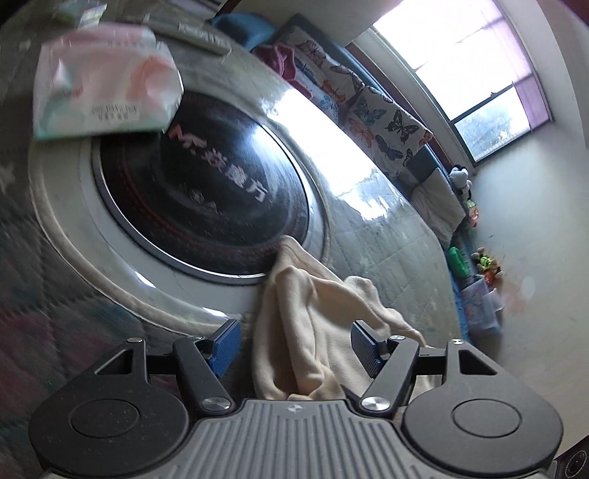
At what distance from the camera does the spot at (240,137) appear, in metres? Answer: Roughly 0.269 m from the viewpoint.
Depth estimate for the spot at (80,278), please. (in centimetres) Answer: Its depth is about 11.3 cm.
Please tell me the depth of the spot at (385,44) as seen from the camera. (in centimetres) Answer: The depth is 175.2 cm.
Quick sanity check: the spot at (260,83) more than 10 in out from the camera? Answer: Yes
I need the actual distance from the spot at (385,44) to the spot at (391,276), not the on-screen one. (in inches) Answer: ~96.3 in
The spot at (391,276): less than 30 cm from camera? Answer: No
